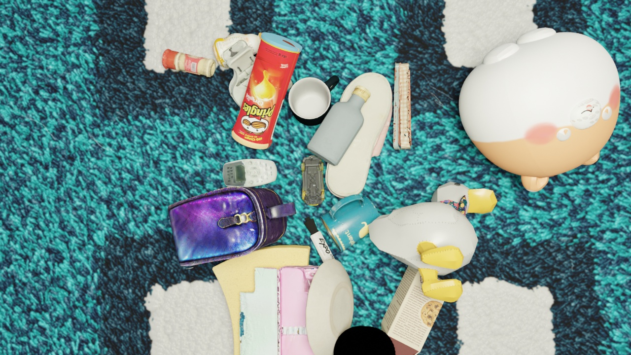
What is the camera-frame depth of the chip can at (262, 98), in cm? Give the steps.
Opposite edges: (284, 37), (248, 147)
Actual size across the view ~ 23.1 cm
Size in the image = sqrt((284 - 248)**2 + (147 - 37)**2) = 116 px
Focal length ~ 450 px
Distance = focal length * actual size / size in the image = 450 * 23.1 / 116 = 89.6 cm
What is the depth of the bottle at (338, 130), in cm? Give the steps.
Opposite edges: (364, 88), (320, 158)
Actual size across the view ~ 16.5 cm
Size in the image = sqrt((364 - 320)**2 + (158 - 88)**2) = 83 px
Distance = focal length * actual size / size in the image = 450 * 16.5 / 83 = 89.5 cm
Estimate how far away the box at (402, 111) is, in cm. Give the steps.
Opposite edges: (402, 63), (401, 149)
Actual size across the view ~ 18.2 cm
Size in the image = sqrt((402 - 401)**2 + (149 - 63)**2) = 86 px
Distance = focal length * actual size / size in the image = 450 * 18.2 / 86 = 95.2 cm
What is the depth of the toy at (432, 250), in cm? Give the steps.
Opposite edges: (465, 186), (423, 295)
Actual size across the view ~ 22.1 cm
Size in the image = sqrt((465 - 423)**2 + (295 - 186)**2) = 117 px
Distance = focal length * actual size / size in the image = 450 * 22.1 / 117 = 85.0 cm
